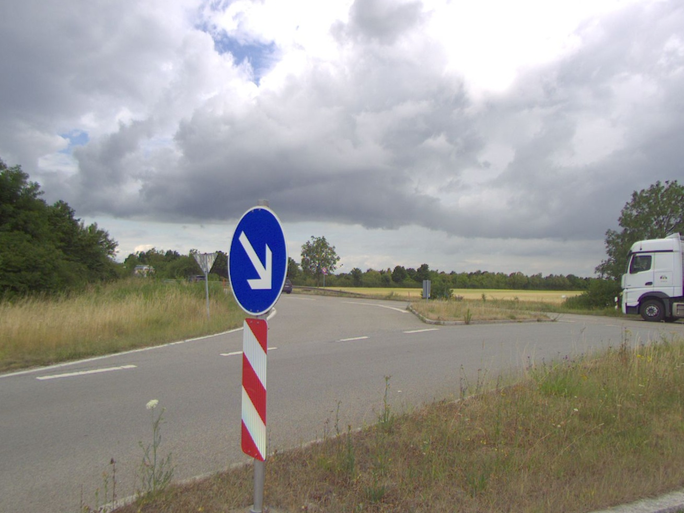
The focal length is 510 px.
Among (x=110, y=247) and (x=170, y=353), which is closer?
(x=170, y=353)

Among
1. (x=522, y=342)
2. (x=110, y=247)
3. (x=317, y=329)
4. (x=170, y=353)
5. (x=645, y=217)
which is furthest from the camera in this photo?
(x=110, y=247)

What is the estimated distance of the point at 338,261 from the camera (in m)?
60.9

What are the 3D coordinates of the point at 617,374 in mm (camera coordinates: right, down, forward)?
(3618, 1510, 7050)

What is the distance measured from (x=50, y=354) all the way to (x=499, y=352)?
850 centimetres

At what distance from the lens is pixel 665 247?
2475 centimetres

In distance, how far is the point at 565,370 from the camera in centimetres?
713

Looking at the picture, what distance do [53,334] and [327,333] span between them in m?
6.45

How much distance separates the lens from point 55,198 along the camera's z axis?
33486 millimetres

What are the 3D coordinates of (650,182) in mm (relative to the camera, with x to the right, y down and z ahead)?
(20567, -4729, 36252)

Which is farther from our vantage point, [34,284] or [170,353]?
[34,284]

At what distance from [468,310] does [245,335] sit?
8.56 meters

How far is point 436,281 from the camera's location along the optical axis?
47630 mm

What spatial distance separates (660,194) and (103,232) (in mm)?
39240

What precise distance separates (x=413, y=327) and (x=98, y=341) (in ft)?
26.7

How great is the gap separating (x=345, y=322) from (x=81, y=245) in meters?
26.6

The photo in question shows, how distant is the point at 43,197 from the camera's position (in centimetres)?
3301

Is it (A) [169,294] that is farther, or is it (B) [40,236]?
(B) [40,236]

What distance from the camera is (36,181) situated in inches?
1073

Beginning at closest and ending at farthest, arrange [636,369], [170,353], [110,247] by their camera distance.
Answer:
[636,369] < [170,353] < [110,247]

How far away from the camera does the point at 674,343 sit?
9.63 m

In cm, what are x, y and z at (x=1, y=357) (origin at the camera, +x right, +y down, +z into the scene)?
(-611, 174, 875)

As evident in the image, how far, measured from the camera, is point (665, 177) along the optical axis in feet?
120
